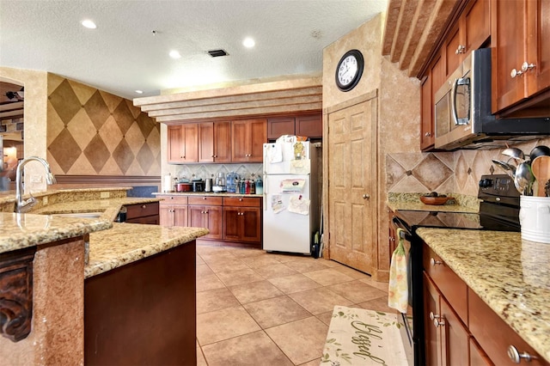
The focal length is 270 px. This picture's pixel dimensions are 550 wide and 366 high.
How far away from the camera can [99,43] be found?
135 inches

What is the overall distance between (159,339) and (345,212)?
8.71 feet

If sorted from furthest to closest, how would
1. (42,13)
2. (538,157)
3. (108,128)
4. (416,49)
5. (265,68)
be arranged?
(108,128), (265,68), (42,13), (416,49), (538,157)

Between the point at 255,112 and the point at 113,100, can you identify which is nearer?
the point at 255,112

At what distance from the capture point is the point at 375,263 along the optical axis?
9.50ft

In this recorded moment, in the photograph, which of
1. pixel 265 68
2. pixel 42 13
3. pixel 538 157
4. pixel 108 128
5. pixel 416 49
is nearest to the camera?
pixel 538 157

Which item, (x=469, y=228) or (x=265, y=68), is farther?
(x=265, y=68)

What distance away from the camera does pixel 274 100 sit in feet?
13.6

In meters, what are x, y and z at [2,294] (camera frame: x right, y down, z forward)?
(-0.56, 0.23, 0.57)

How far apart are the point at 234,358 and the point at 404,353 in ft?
3.47

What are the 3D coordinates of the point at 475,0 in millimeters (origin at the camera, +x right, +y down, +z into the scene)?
(1070, -974, 1466)

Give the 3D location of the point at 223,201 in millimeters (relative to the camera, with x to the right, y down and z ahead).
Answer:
(-816, 295, 4383)

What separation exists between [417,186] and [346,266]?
1270mm

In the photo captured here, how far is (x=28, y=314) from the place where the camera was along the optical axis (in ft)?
2.04

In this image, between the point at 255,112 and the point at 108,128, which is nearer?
the point at 255,112

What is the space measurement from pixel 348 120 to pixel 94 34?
3142mm

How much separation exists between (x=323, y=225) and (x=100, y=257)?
3176mm

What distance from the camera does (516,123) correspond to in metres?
1.23

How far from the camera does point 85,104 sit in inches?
191

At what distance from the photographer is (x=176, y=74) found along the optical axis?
440 cm

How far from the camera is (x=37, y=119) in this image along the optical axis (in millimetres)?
4207

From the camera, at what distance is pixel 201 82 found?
4758 mm

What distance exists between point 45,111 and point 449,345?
5523mm
